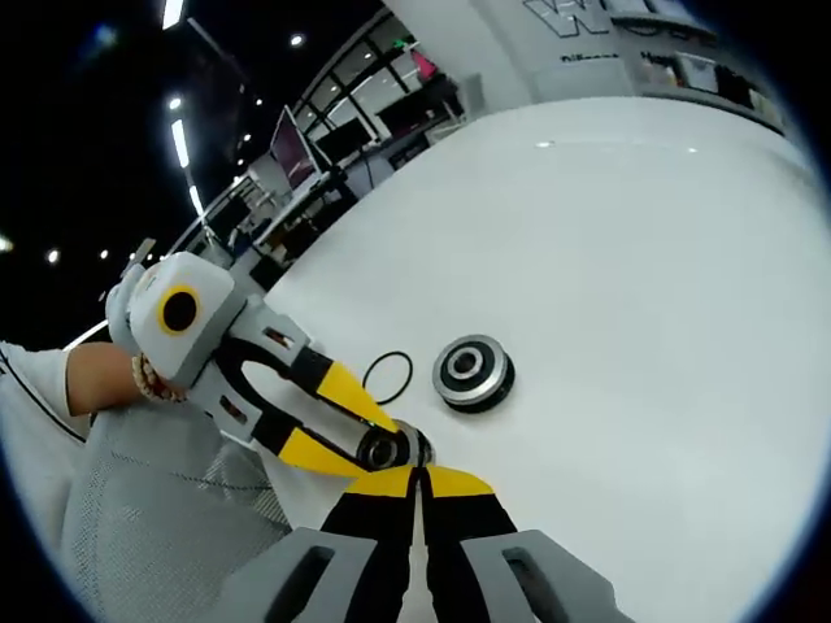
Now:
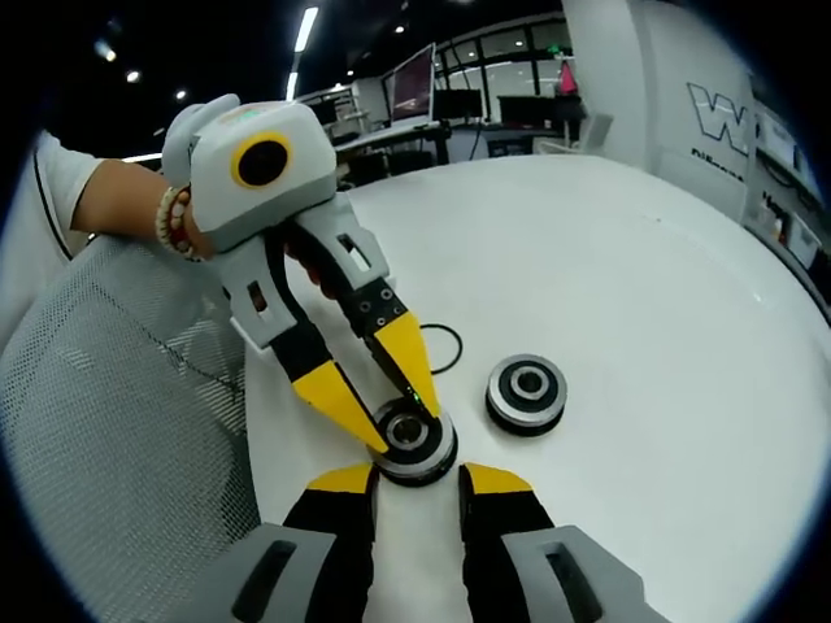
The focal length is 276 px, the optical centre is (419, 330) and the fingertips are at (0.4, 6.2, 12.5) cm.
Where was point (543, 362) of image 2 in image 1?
[471, 339]
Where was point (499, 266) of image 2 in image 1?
[419, 275]
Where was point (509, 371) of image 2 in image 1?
[446, 364]
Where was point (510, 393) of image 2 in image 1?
[454, 381]
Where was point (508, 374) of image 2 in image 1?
[445, 366]
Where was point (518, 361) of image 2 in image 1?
[450, 351]
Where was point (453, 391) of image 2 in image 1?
[416, 402]
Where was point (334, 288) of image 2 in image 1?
[282, 372]
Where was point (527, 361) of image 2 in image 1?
[457, 346]
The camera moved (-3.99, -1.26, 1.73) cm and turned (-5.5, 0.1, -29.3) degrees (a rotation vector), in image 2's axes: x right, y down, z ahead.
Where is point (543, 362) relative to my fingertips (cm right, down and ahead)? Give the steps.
Match in image 1: (471, 339)
Lens distortion: too large to triangulate
Depth ≈ 13.9 cm
Right of the camera ≈ 6.7 cm
Down from the camera ≈ 1.7 cm
From the fingertips = (right, down, depth) - fingertips = (6.7, 1.7, 13.9) - (0.4, 6.2, 12.5) = (6.3, -4.5, 1.4) cm
Is that point where the fingertips would close? no
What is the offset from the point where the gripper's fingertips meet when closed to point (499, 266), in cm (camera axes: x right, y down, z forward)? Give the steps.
Match in image 1: (419, 275)
Lens distortion: small
Corrected for the turn = (419, 275) rotated by (5.5, -0.1, 29.3) degrees = (453, 255)
Disparity in x = 453 - 499 = -46 px
Pixels from centre = 453 - 419 = 34 px
Depth = (focal length * move right - pixels from centre * move ahead) / disparity = (276 * (-3.99) - 34 * 1.73) / (-46) = (-1101.24 - 58.82) / (-46) = -1160.06 / (-46) = 25.2 cm
Right of the camera ≈ 7.6 cm
Down from the camera ≈ -6.2 cm
From the fingertips = (right, down, depth) - fingertips = (7.6, -6.2, 25.2) - (0.4, 6.2, 12.5) = (7.2, -12.4, 12.7) cm
Is that point where the fingertips would close? no
